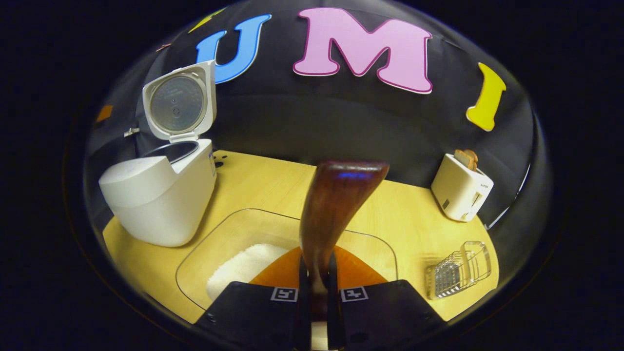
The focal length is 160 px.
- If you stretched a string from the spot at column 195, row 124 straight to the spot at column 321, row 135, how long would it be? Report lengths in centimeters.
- 36.2cm
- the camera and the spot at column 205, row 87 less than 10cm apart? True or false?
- False
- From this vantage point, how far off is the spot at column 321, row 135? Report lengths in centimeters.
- 44.5cm
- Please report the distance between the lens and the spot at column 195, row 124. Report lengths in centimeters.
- 29.4cm
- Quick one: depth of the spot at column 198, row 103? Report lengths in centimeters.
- 24.9cm
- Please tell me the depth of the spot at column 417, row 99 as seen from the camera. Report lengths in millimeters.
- 287mm
